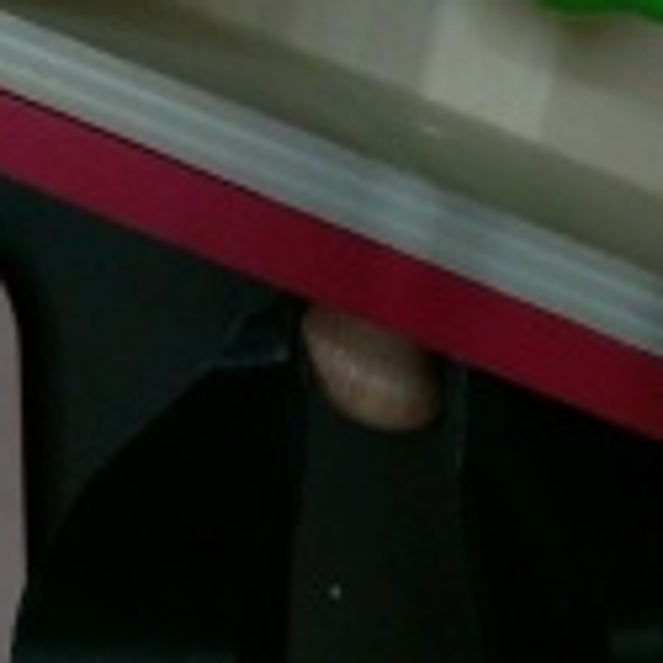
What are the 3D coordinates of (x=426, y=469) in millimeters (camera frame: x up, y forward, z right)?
(-20, 164, 18)

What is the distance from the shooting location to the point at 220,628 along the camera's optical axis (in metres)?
0.073

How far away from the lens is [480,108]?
0.482 ft

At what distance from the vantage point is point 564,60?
0.475ft

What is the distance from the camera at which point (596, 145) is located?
0.482 ft

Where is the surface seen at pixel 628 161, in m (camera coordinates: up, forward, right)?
(0.023, 0.147, 0.052)

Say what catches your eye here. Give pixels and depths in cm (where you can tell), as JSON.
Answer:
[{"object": "drawer", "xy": [432, 18], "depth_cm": 14.5}, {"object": "small knob", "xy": [368, 379]}]

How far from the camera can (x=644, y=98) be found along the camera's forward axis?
0.145 metres

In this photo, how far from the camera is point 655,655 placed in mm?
72

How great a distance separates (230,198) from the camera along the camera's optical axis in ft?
0.276

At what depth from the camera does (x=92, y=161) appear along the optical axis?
3.30 inches
